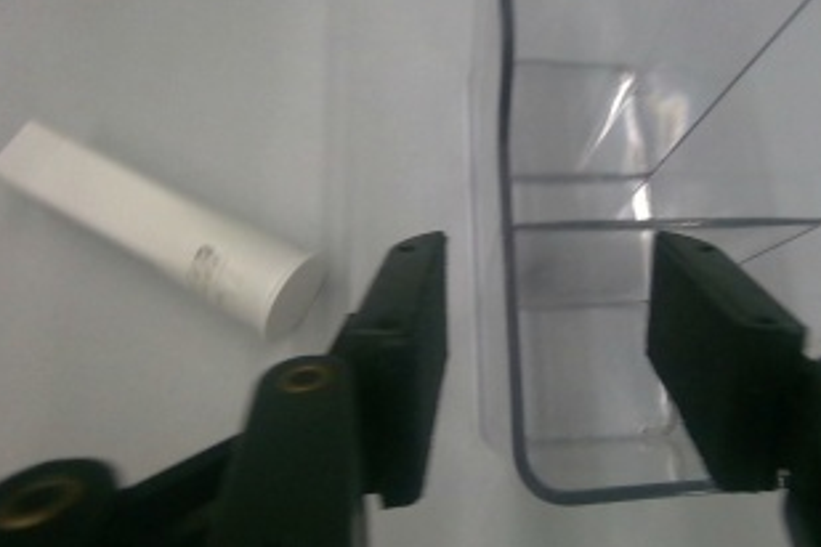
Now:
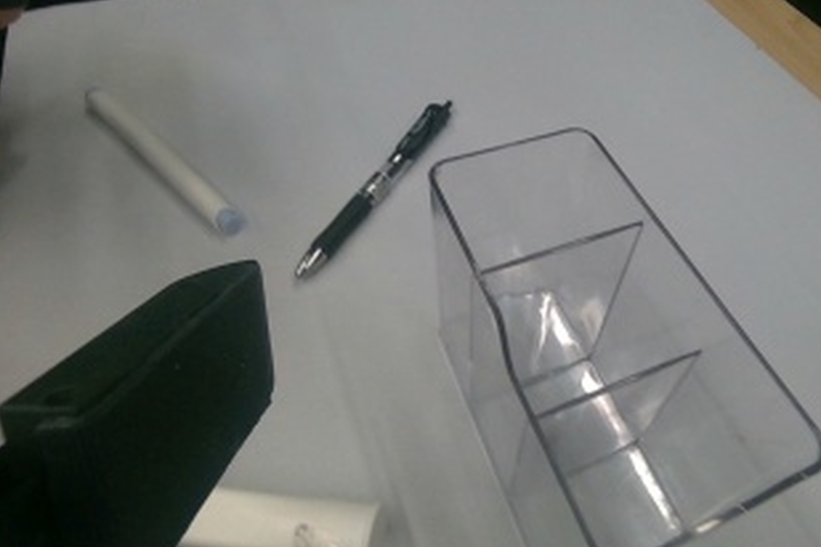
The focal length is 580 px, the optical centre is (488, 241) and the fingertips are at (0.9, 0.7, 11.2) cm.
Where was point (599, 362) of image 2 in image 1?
[657, 186]
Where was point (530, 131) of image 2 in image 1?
out of view
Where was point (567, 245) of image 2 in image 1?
out of view
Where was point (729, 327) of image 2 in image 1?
out of view
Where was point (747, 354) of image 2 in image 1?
out of view
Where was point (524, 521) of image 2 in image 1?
[484, 338]
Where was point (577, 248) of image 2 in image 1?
out of view
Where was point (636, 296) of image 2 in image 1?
[755, 107]
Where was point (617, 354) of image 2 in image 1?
[686, 184]
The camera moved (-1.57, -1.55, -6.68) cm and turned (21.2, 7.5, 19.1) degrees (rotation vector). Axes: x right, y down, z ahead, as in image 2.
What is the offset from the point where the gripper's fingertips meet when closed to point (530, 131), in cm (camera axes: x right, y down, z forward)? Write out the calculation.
In image 1: out of view, so can't triangulate
Depth by eye ≈ 35.8 cm
Right of the camera = (x - centre x) · depth / focal length = (530 - 488) · 35.8 / 580 = 2.6 cm
Down from the camera = (y - centre y) · depth / focal length = (131 - 241) · 35.8 / 580 = -6.8 cm
From the fingertips = (right, down, depth) - fingertips = (2.6, -6.8, 35.8) - (0.9, 0.7, 11.2) = (1.7, -7.5, 24.6) cm
Between the fingers? no
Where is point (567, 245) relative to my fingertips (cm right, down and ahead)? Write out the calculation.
In image 1: out of view, so can't triangulate
Depth by eye ≈ 17.9 cm
Right of the camera = (x - centre x) · depth / focal length = (567 - 488) · 17.9 / 580 = 2.4 cm
Down from the camera = (y - centre y) · depth / focal length = (245 - 241) · 17.9 / 580 = 0.1 cm
From the fingertips = (right, down, depth) - fingertips = (2.4, 0.1, 17.9) - (0.9, 0.7, 11.2) = (1.5, -0.6, 6.7) cm
Between the fingers? no
